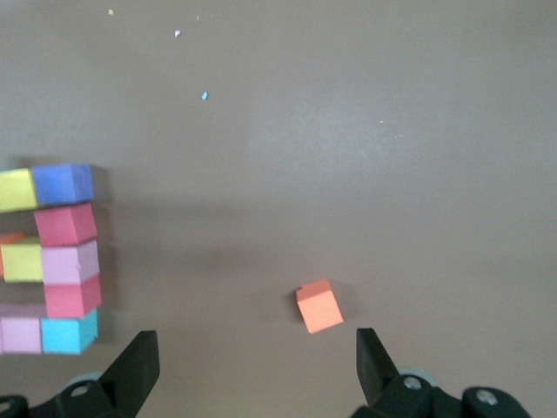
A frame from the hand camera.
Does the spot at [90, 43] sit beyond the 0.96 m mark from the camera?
No.
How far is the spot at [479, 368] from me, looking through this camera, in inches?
Approximately 25.2 in.
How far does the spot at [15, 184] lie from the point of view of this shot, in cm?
Depth: 51.4 cm.
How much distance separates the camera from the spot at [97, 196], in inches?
Roughly 23.2 in from the viewpoint.
